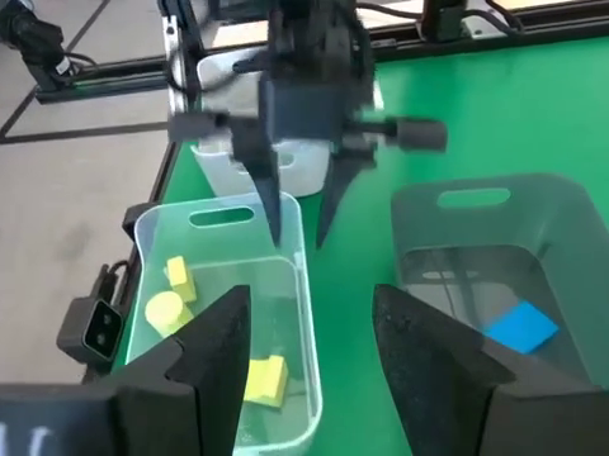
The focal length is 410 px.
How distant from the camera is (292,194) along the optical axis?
427mm

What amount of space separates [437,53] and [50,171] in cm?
185.4

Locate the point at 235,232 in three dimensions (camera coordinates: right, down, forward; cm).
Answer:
(-6.3, 0.4, 36.7)

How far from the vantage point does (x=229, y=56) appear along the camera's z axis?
0.49 metres

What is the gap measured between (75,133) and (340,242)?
2.06 m

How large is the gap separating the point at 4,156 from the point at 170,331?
2.23 m

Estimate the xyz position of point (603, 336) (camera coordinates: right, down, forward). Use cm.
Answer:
(19.5, 7.1, 28.4)

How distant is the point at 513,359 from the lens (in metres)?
0.07

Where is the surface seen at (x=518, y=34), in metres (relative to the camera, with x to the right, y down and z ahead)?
(0.275, -0.251, 0.555)

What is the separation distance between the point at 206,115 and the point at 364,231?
0.20 m

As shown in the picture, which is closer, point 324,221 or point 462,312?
point 324,221

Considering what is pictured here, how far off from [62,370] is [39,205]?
2.715 feet

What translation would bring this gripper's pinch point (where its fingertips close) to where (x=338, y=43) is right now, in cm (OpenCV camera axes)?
(1.8, -12.9, 13.8)

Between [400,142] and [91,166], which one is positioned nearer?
[400,142]

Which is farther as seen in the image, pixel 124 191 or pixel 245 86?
pixel 124 191

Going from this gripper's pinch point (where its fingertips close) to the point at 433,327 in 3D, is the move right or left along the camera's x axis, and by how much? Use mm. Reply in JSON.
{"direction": "right", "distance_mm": 23}

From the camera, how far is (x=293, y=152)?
14.74 inches

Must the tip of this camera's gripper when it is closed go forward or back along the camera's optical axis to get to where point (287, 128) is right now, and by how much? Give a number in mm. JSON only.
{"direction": "forward", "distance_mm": 107}

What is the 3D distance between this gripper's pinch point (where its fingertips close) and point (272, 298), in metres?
0.26

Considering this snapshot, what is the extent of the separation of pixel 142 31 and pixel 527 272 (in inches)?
115.90

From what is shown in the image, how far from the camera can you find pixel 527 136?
1.505 feet

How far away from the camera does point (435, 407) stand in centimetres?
7.5

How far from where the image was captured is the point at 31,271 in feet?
4.75

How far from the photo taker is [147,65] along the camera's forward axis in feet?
2.07

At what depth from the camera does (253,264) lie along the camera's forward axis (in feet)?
1.27

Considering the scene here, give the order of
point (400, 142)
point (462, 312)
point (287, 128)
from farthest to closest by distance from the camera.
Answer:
point (462, 312) → point (400, 142) → point (287, 128)

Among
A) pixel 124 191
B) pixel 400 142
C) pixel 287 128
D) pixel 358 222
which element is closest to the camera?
pixel 287 128
